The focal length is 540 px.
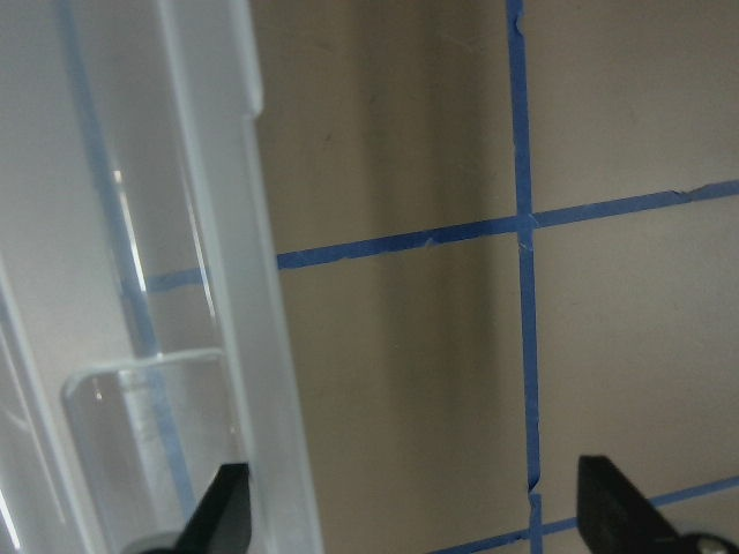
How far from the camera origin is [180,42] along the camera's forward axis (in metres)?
0.28

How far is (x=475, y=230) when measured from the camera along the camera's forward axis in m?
0.33

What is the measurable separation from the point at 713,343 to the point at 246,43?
0.37 meters

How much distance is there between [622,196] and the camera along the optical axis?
0.34 meters

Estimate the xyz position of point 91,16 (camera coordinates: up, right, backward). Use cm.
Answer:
(12.9, -13.9, -26.5)

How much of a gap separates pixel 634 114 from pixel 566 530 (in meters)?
0.30

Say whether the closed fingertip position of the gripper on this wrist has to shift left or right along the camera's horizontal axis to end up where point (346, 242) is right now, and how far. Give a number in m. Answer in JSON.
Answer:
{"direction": "left", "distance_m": 0.027}

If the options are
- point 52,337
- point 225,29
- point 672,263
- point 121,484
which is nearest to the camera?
point 225,29

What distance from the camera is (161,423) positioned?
1.081 feet

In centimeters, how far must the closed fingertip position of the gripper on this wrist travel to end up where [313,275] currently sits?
17.7

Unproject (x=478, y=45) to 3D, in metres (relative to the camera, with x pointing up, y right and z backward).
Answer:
(0.130, 0.060, -0.301)

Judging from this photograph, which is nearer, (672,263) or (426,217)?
(426,217)

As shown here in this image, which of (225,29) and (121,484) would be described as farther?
(121,484)

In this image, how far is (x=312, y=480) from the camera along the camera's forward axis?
359mm

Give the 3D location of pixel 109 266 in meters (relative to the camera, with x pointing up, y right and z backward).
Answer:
(0.006, -0.146, -0.299)

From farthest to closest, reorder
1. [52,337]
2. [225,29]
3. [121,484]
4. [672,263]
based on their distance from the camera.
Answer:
[672,263], [121,484], [52,337], [225,29]

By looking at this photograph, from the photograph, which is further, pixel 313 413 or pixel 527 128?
pixel 313 413

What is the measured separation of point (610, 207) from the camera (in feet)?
1.12

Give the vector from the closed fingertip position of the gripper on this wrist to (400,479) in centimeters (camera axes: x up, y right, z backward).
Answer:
(-8.3, 0.8, -21.1)

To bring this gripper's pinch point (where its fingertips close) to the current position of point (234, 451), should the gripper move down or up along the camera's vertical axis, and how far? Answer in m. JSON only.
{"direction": "down", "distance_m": 0.054}

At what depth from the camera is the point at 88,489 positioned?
333mm

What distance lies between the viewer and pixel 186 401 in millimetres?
328

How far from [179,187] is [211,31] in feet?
0.27

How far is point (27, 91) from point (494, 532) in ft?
1.34

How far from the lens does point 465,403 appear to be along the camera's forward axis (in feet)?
1.19

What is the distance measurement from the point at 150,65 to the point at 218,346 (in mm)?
160
